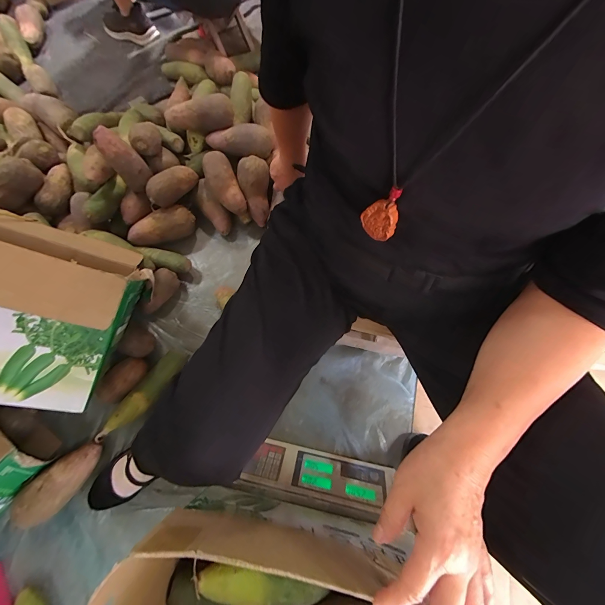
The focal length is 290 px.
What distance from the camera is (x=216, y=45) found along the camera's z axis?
104.6cm

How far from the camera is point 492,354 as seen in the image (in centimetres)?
27.7

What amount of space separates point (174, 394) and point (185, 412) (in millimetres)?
26

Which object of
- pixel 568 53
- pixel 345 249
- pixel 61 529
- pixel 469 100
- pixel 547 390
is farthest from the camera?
pixel 61 529

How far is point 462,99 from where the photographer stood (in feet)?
0.569

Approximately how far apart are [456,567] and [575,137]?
0.291m

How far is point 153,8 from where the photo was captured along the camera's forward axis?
1076 mm

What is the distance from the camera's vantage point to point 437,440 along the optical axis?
24.6 cm

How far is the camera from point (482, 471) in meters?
0.235

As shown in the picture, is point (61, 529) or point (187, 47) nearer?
point (61, 529)

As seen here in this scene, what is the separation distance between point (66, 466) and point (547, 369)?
0.787 metres

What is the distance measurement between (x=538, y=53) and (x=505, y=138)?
3.9 cm

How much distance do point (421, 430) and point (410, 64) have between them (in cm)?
68.0

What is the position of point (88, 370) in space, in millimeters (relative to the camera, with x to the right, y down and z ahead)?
(-376, 120, 508)

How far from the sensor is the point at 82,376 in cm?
50.6

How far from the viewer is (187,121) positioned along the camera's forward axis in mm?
728

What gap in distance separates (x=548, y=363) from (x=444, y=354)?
143 mm

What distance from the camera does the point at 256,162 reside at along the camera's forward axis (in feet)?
2.385

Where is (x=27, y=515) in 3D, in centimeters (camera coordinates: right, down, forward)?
(-51.0, 39.6, 53.7)

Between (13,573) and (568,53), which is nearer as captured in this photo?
(568,53)

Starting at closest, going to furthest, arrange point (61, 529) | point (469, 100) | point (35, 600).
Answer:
1. point (469, 100)
2. point (35, 600)
3. point (61, 529)

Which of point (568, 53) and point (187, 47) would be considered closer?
point (568, 53)

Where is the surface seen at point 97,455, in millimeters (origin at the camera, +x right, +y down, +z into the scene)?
(-426, 318, 601)
